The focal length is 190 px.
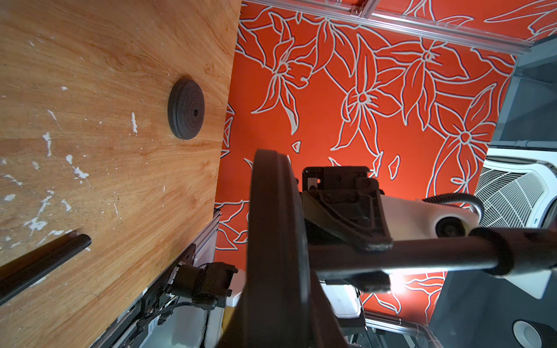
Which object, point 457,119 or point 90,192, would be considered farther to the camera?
point 457,119

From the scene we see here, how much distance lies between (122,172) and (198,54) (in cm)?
27.3

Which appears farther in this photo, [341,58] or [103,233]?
[341,58]

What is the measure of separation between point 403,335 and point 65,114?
301 millimetres

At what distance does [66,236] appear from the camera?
0.21 m

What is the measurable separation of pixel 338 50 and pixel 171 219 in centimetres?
70.6

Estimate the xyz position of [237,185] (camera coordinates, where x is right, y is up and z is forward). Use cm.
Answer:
(-17.4, -6.1, 76.6)

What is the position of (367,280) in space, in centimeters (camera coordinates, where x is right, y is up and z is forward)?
(3.7, -4.6, 8.5)

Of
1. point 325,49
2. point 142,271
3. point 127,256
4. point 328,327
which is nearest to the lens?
point 328,327

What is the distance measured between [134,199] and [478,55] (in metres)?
1.05

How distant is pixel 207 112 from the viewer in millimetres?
504

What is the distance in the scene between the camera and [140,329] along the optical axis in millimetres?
373

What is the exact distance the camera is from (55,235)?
0.20 meters

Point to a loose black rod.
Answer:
[45,265]

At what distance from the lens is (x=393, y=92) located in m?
0.69

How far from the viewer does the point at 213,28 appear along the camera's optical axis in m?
0.45

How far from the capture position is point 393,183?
731mm

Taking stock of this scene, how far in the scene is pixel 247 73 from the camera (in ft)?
2.32
